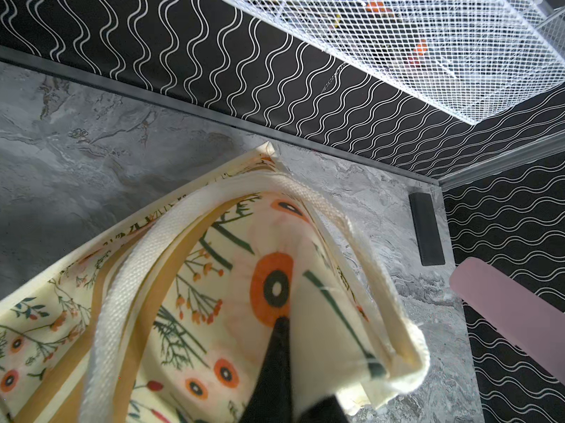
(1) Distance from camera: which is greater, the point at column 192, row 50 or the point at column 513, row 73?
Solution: the point at column 192, row 50
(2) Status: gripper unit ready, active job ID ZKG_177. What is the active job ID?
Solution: The active job ID is ZKG_177.
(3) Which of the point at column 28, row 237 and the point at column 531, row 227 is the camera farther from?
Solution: the point at column 531, row 227
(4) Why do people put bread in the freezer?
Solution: Freezing bread slows spoilage, so it keeps for longer.
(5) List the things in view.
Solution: In view are a floral bag, a white mesh basket, a black block, a pink flat object, a grey marbled surface and black panels with wavy white lines.
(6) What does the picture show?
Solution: A cream floral bag with a pale strap sits on a grey marbled surface, with a white mesh basket, a black block and a pink flat object nearby.
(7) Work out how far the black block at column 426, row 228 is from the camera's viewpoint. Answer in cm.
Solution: approx. 66.2 cm
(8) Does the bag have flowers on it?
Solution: Yes, the bag has a floral pattern.
